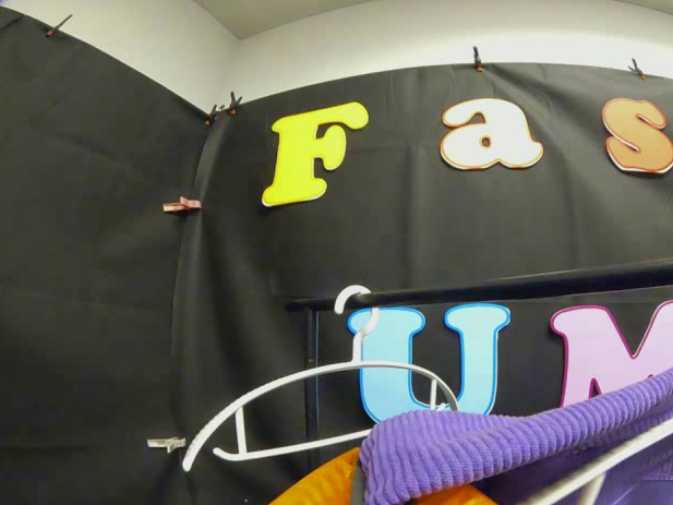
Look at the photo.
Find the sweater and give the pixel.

[662, 409]

